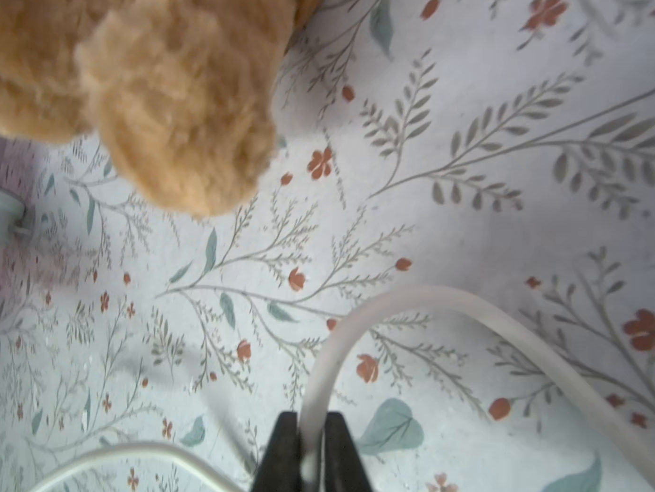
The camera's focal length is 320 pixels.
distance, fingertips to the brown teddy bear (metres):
0.109
